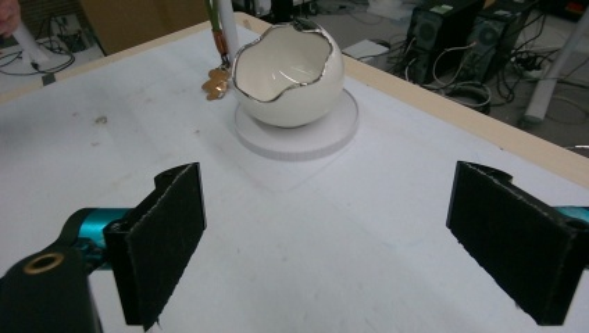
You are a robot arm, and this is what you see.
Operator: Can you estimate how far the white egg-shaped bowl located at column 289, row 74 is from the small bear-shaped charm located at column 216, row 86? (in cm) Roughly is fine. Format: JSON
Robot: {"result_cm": 13}
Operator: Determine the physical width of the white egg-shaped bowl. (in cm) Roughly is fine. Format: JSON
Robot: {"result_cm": 13}
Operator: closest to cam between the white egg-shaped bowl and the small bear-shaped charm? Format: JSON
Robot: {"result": "white egg-shaped bowl"}
